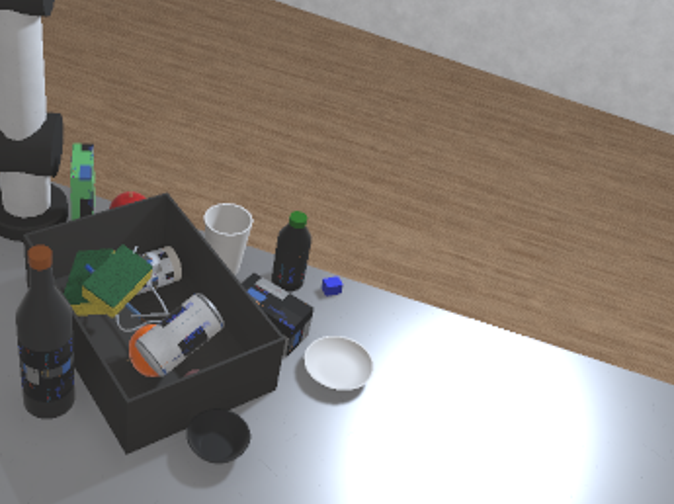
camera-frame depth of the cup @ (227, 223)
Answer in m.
1.63
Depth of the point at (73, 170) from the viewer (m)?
1.50
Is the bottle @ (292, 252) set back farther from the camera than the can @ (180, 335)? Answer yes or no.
Yes.
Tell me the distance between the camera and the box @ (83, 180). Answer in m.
1.50
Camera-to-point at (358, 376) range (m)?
1.51
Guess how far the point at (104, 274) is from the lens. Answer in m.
1.42
